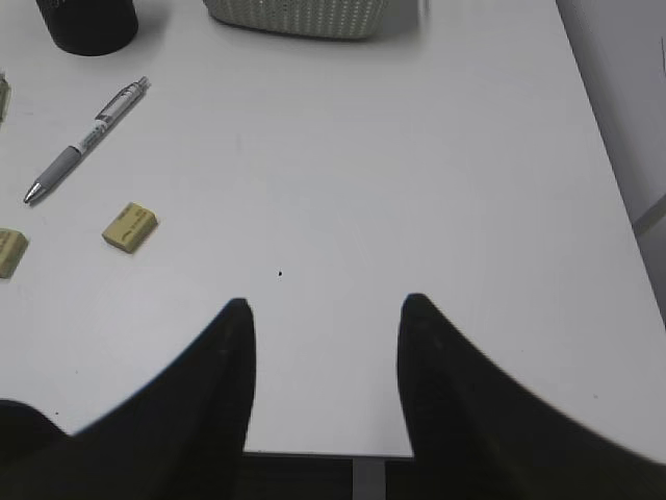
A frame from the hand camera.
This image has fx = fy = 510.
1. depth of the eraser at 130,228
About 13.8 inches.
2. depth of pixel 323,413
About 12.2 inches.
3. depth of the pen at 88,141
About 15.4 inches.
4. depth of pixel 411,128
About 17.3 inches.
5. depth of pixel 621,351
About 13.8 inches.
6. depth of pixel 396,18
About 20.2 inches.
